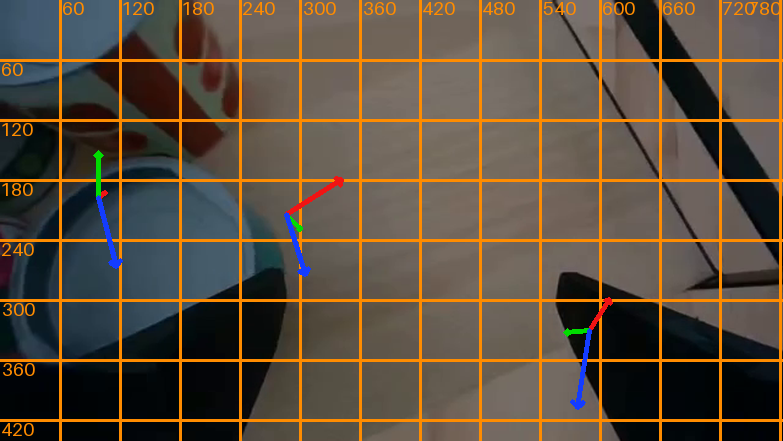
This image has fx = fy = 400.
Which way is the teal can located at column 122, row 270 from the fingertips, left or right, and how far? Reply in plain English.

Approximately 3.4 in left.

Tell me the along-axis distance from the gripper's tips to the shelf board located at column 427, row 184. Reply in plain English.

About 1.9 in along the axis.

